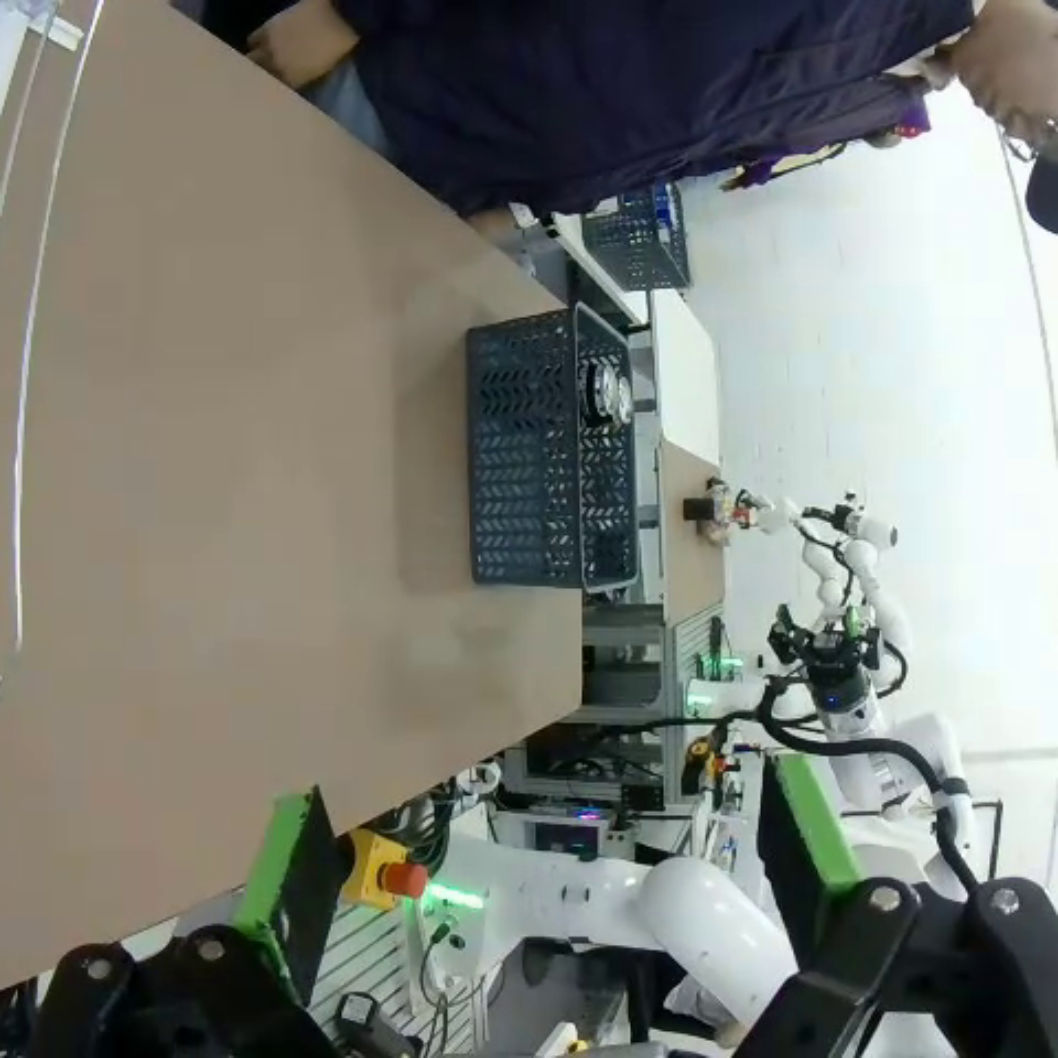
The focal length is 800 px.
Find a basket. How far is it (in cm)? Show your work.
Location: (552, 508)
Endpoints: (549, 314), (555, 585)
Span in pixels = √((555 - 549)² + (585 - 314)²) = 271 px
Physical span ≈ 27.9 cm
Distance from the camera = focal length × physical span / span in pixels = 800 × 27.9 / 271 = 82.4 cm
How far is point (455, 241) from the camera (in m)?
0.807
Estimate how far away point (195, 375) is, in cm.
46.9
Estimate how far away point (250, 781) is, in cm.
51.3
